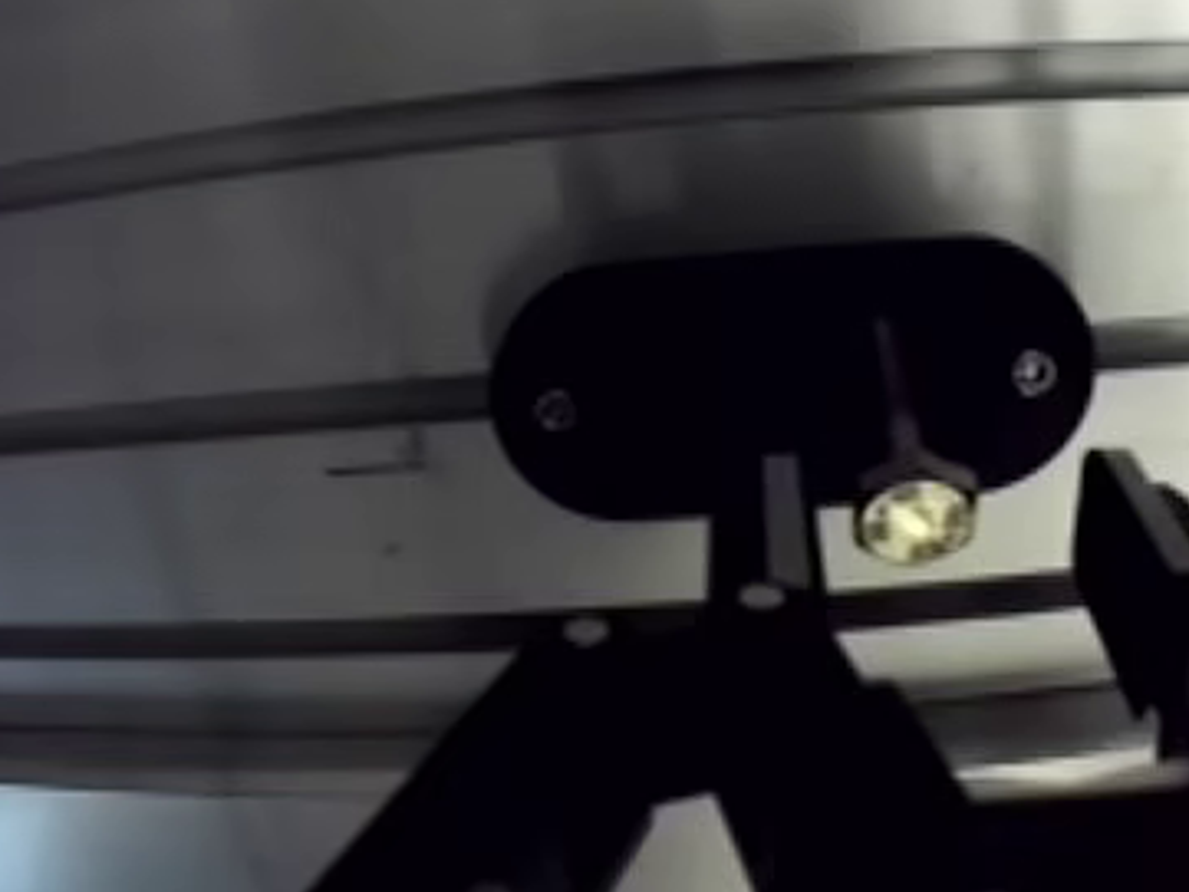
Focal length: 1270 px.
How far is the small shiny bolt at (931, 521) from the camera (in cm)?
18.6
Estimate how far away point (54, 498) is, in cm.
23.5
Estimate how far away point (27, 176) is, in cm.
21.5
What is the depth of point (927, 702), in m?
0.250
